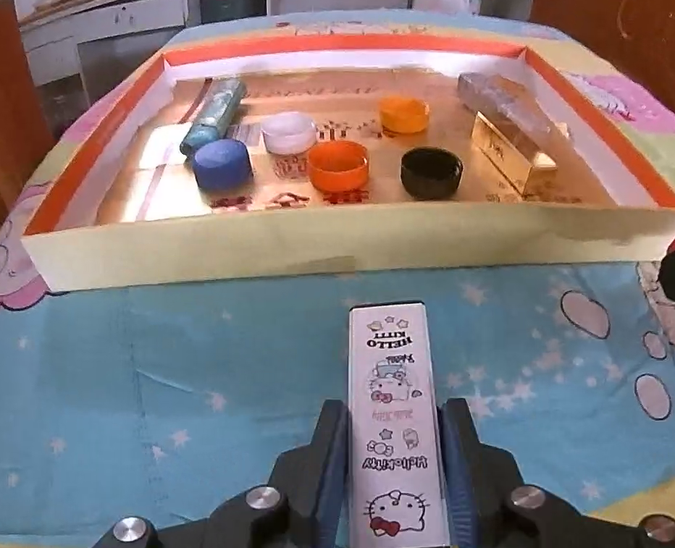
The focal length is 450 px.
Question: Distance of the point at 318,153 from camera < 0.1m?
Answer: No

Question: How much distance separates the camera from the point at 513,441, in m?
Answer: Maybe 0.122m.

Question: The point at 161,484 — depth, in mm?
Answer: 116mm, roughly.

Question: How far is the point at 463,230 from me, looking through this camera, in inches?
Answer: Roughly 6.3in from the viewpoint.

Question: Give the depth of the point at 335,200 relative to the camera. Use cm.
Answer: Its depth is about 20.6cm.

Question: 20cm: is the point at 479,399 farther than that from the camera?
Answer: No

